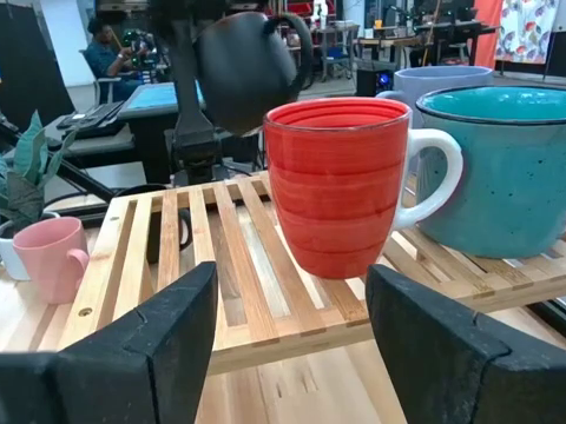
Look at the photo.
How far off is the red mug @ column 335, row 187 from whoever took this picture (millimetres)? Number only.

219

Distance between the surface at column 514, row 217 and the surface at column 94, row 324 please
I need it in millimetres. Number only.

285

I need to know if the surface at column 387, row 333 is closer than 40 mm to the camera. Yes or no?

no

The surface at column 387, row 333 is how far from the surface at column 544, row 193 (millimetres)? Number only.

212

